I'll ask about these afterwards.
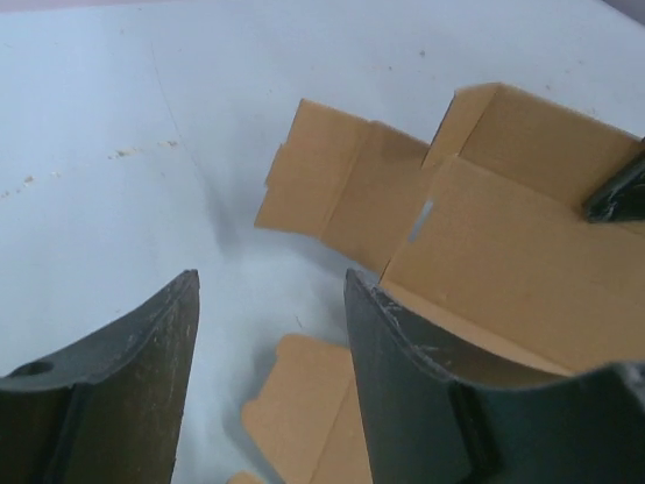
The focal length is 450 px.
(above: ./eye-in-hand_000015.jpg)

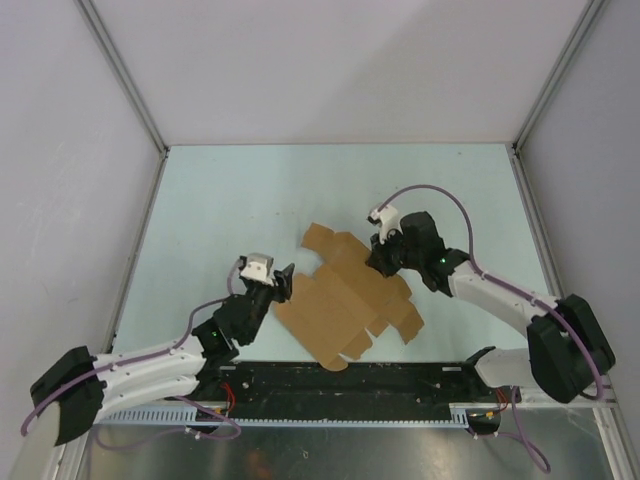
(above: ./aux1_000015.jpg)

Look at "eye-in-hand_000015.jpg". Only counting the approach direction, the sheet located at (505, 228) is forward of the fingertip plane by 8 centimetres.
